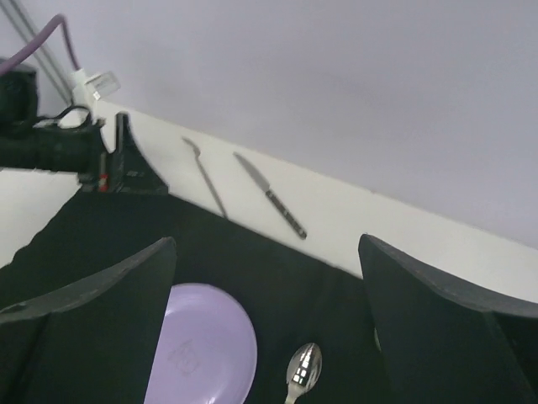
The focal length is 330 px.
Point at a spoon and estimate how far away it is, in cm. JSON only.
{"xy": [303, 372], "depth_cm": 42.6}
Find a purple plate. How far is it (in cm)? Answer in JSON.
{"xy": [206, 355], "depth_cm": 45.3}
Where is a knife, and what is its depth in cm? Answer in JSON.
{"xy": [253, 172], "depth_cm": 63.9}
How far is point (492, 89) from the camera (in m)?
0.383
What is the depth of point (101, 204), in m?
0.606
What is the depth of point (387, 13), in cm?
36.7
